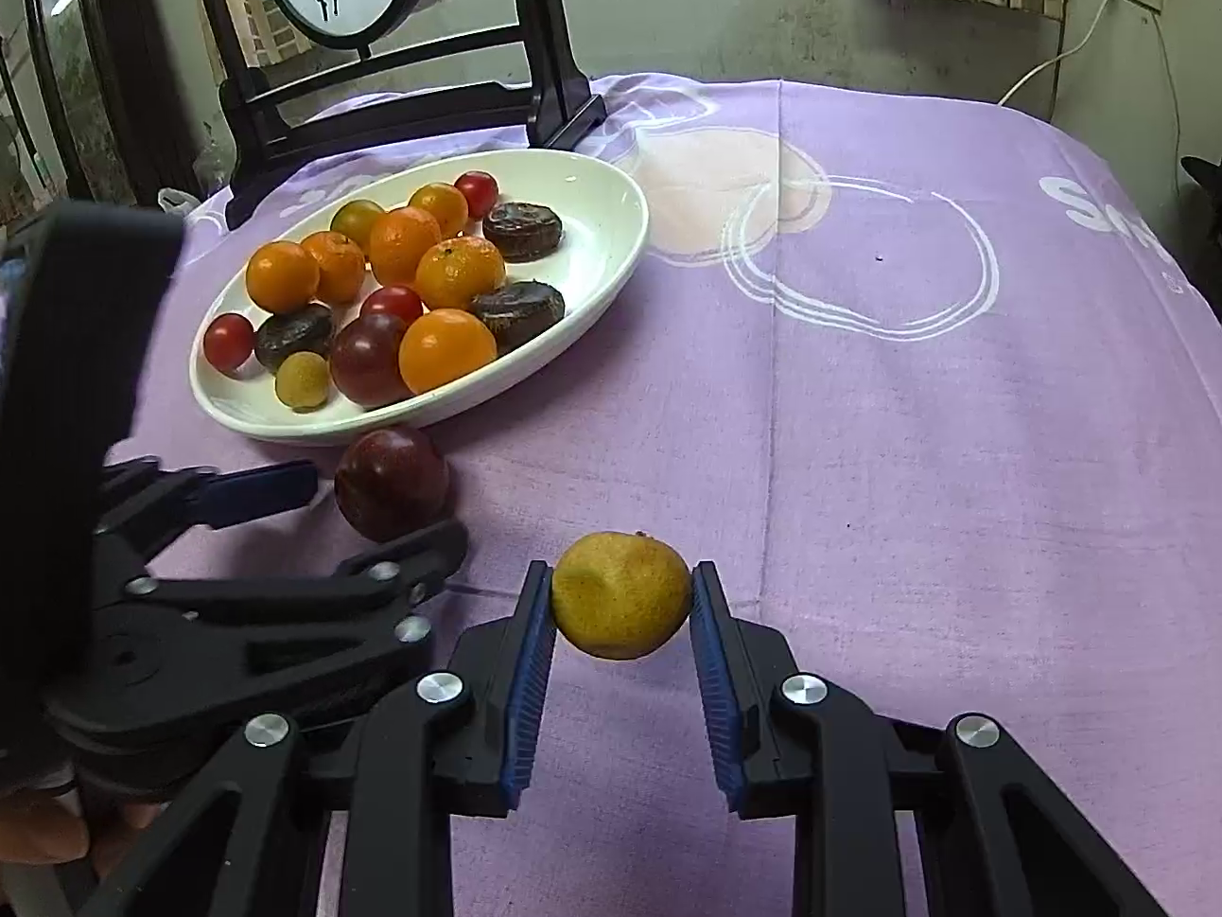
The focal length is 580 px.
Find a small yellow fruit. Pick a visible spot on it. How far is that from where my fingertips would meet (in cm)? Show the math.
Where the fingertips would meet: pixel (628, 593), depth ≈ 12.9 cm
Small yellow fruit: pixel (620, 593), depth ≈ 10.5 cm
Forward = object depth - fingertip depth = 10.5 - 12.9 = -2.4 cm
Right of the fingertips ≈ -0.2 cm
Down from the fingertips ≈ -0.7 cm
Straight-line distance = sqrt(forward^2 + right^2 + down^2) = sqrt((-2.4)^2 + (-0.2)^2 + (-0.7)^2) = 2.5 cm
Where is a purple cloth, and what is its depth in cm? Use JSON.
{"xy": [951, 402], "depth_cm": 20.0}
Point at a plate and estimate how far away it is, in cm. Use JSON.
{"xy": [593, 213], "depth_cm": 31.1}
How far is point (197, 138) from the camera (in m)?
1.17
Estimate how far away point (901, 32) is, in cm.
72.4
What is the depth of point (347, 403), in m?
0.24
